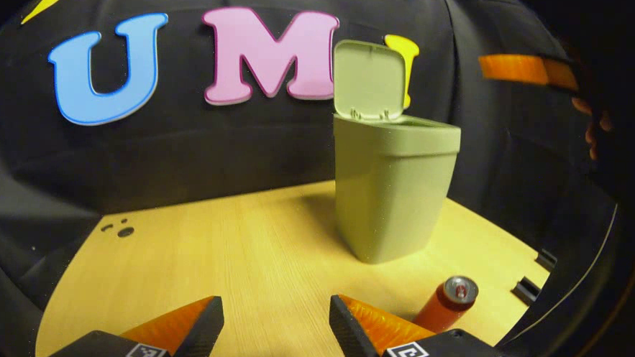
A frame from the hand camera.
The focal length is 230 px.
### Which object, the bench near (212, 255) or the spot at pixel (319, 68), has more distance to the camera?
the spot at pixel (319, 68)

### The spot at pixel (145, 243) is further than the spot at pixel (141, 46) by how much (m)?
about 0.095 meters

### How far away from the viewer does the pop can near (445, 302) sit (m)?
about 0.196 meters

### Checking: how far is the spot at pixel (330, 28) from my camera right now (m)?
about 0.500 meters

### Give me the range from the camera to the spot at pixel (452, 218). I need it in m.
about 0.575 meters

### What is the distance between the camera and the spot at pixel (207, 67) (m)?
about 0.428 meters

### What is the depth value of the spot at pixel (199, 314) (m)?
about 0.093 meters

### How long would a straight line from the spot at pixel (452, 218) to the pop can near (445, 302) be (m)?
about 0.450 meters

